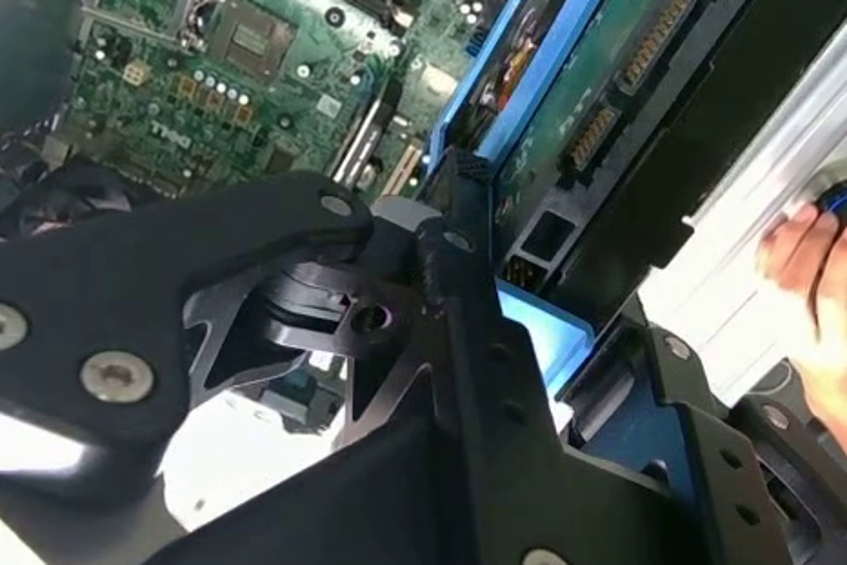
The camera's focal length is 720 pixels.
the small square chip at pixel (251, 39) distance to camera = 42.7 centimeters
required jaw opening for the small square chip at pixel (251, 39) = 4.1 centimeters
